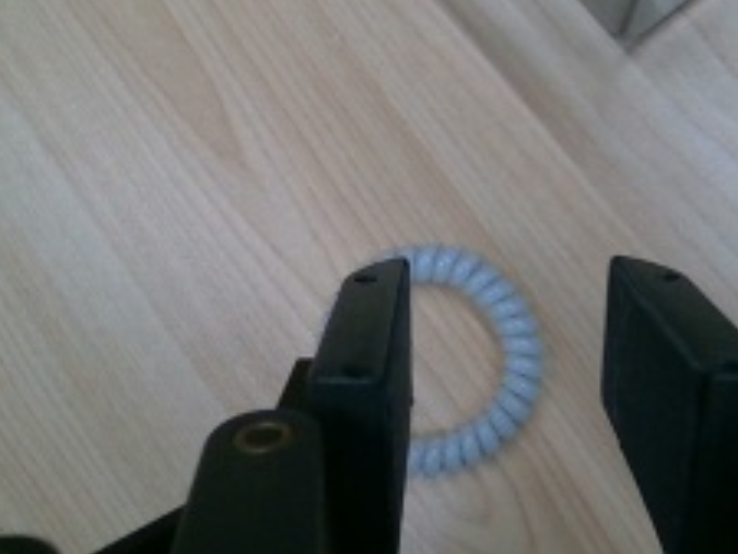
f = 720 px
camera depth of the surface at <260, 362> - 0.175 meters
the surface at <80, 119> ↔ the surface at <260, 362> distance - 0.078 meters
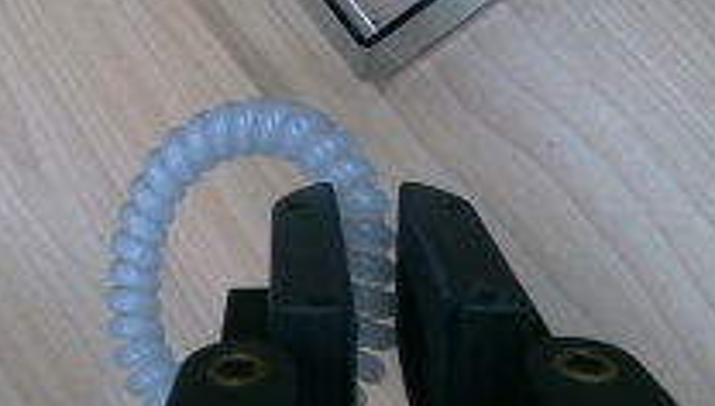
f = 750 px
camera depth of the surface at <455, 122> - 0.207 meters
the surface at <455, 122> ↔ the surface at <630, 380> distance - 0.144 meters
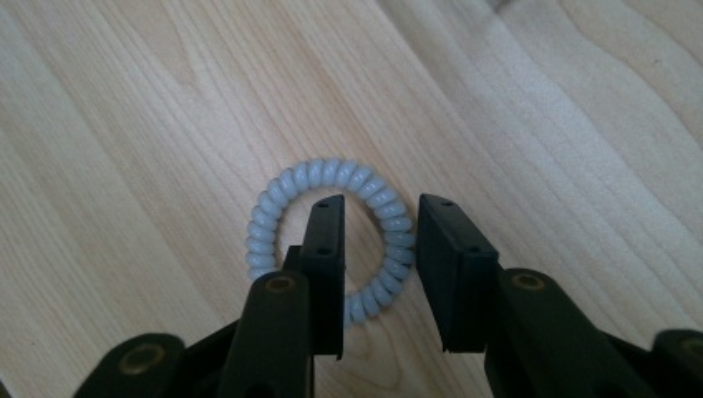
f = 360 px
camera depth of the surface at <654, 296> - 0.107 meters
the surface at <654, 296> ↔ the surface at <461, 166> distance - 0.069 meters
